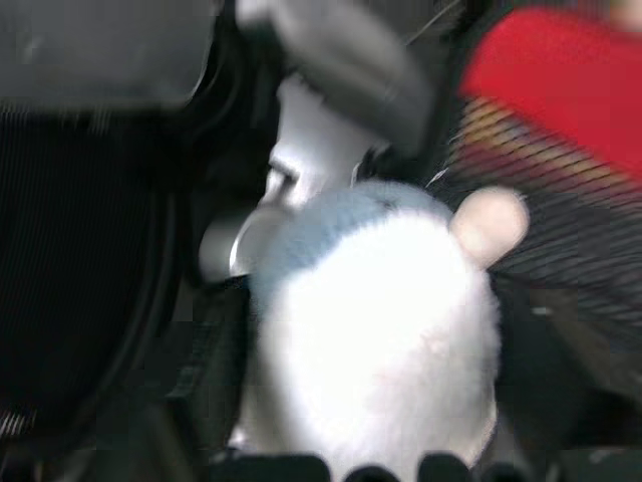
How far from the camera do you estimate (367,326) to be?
0.259 feet

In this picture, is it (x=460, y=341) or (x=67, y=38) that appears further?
(x=67, y=38)

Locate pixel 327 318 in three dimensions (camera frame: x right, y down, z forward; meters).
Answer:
(0.002, 0.016, 0.080)

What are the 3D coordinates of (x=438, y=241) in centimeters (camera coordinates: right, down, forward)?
(2.6, 0.0, 8.4)

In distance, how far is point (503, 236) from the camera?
8.4cm

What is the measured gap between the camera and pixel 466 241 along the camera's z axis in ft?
0.277

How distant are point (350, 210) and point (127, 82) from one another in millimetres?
141

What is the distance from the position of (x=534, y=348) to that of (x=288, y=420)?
0.051 metres

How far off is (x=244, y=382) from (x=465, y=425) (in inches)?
1.94

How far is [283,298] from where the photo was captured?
0.285ft

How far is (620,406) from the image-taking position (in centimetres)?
6.0

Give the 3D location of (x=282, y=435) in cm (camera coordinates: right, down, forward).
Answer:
(-0.7, 4.1, 8.2)

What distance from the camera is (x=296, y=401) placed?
82 mm

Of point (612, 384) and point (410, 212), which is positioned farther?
point (410, 212)

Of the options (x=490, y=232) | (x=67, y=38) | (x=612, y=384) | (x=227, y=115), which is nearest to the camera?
(x=612, y=384)

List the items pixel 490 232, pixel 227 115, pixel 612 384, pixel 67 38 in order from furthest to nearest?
pixel 227 115 > pixel 67 38 > pixel 490 232 > pixel 612 384

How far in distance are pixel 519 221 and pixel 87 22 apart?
164mm

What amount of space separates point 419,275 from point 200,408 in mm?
49

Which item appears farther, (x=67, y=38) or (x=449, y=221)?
(x=67, y=38)

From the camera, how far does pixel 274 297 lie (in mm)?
89

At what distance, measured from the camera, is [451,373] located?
80mm

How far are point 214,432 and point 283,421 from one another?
0.017 metres

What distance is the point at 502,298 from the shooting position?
0.281 feet
